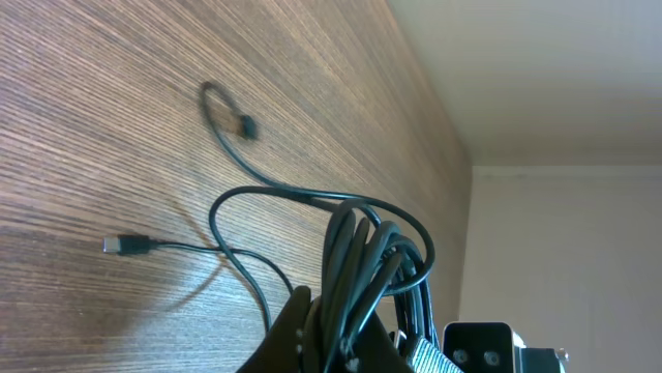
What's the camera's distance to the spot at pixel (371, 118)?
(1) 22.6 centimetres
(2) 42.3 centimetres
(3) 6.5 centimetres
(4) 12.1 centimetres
2
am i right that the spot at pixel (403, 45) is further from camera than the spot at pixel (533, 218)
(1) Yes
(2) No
2
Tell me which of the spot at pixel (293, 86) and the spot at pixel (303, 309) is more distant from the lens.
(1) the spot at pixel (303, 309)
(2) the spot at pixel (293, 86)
2
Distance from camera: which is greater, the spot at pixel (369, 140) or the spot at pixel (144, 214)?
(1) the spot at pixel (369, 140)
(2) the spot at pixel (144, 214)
1
